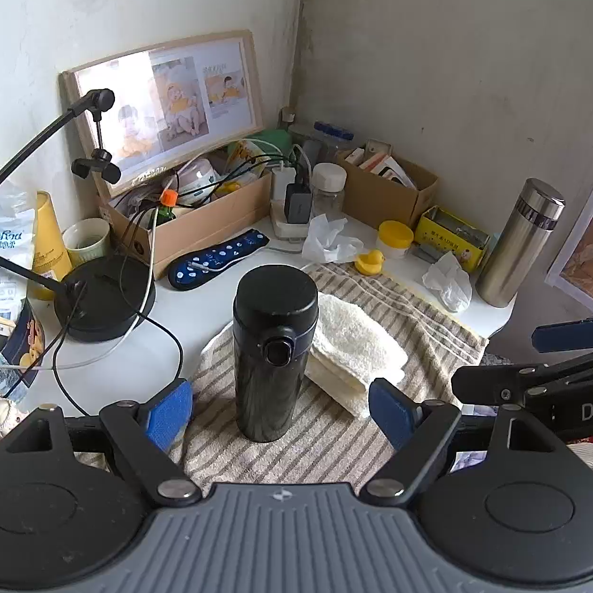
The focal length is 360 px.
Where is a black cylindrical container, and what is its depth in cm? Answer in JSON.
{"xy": [278, 298], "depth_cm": 23.7}
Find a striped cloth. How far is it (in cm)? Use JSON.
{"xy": [328, 446], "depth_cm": 37.4}
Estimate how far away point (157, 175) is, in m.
0.56
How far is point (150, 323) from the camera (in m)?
0.43
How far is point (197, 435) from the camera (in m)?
0.36
